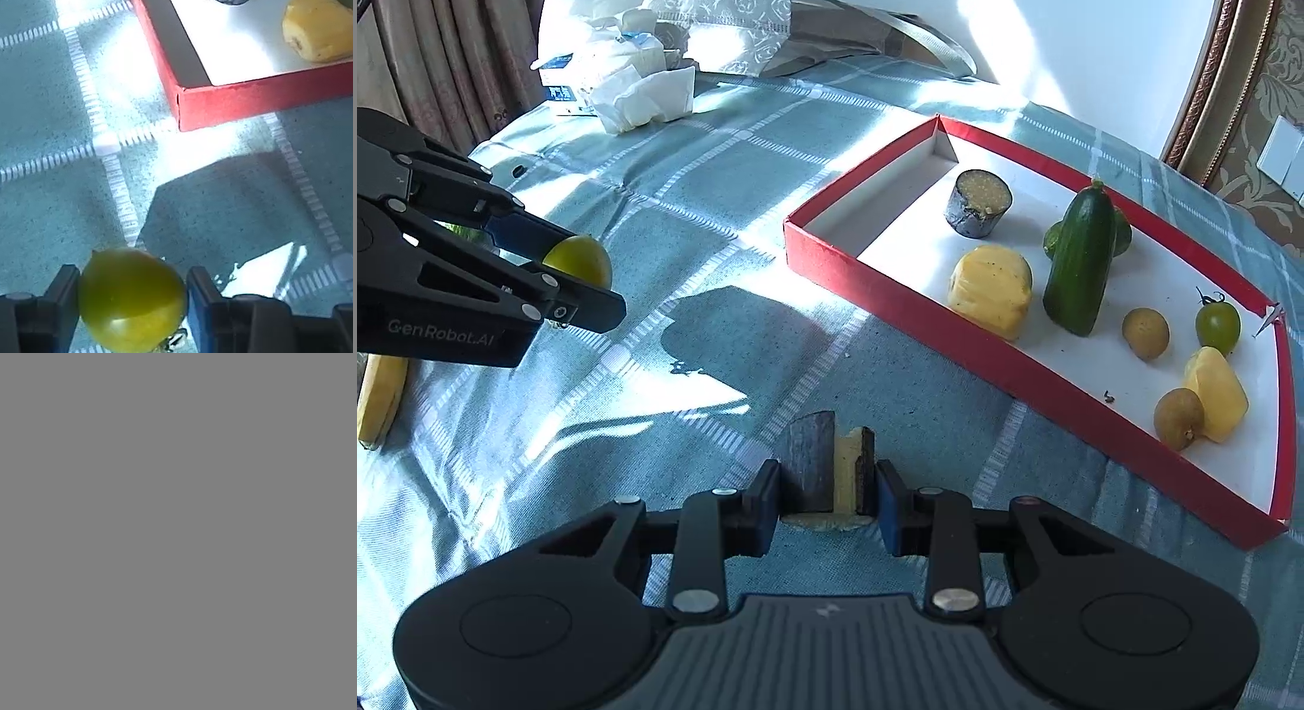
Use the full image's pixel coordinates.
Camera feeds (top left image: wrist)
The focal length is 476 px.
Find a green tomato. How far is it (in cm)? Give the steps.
Pixel: (133, 301)
Opposite edges: (80, 280), (179, 326)
Size in the image = sqrt((179 - 80)**2 + (326 - 280)**2) = 109 px
Real size ~ 3.3 cm
Depth = focal length * real size / size in the image = 476 * 3.3 / 109 = 14.4 cm
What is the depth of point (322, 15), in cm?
25.0
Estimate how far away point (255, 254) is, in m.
0.21
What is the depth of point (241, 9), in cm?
29.3
